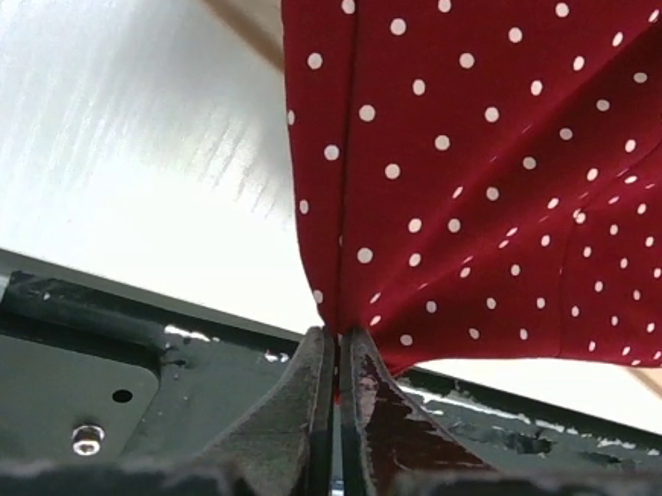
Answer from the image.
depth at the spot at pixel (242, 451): 8 centimetres.
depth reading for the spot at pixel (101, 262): 19 centimetres.
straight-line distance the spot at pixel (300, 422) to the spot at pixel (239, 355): 13 centimetres.
